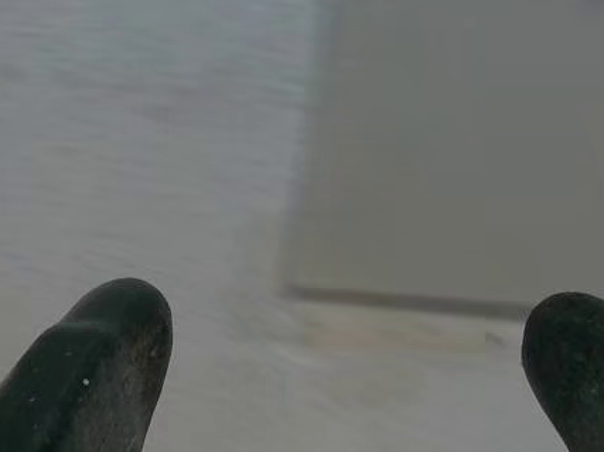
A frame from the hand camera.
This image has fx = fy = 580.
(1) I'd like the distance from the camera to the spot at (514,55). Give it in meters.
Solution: The depth is 0.179 meters.
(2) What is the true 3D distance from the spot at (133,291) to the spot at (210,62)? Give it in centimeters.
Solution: The distance is about 10.0 centimeters.
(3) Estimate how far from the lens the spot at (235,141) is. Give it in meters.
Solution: I'd say 0.183 meters.
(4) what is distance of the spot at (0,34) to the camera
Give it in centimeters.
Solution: Approximately 16.5 centimeters.
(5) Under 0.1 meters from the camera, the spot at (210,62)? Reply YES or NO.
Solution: NO.
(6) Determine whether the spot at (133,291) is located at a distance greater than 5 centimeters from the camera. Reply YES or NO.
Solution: YES.
